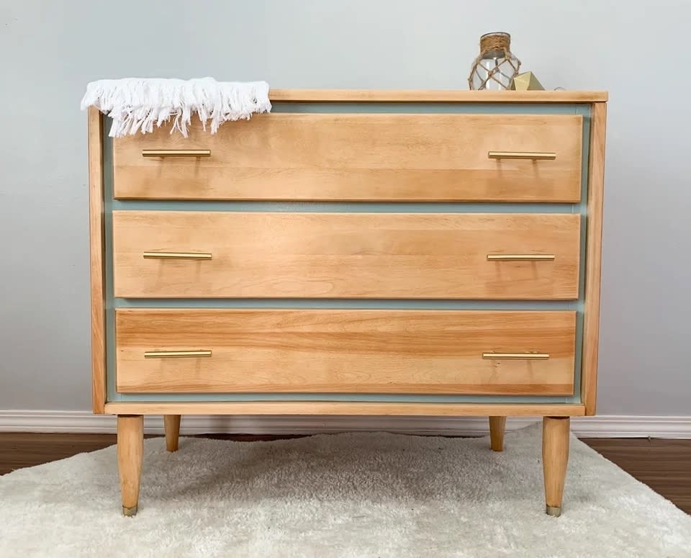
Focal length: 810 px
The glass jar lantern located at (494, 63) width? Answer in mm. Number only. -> 97
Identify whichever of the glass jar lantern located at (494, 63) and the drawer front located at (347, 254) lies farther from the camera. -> glass jar lantern
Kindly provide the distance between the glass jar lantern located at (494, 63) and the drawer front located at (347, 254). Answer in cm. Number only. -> 61.0
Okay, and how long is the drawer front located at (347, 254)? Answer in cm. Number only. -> 84.5
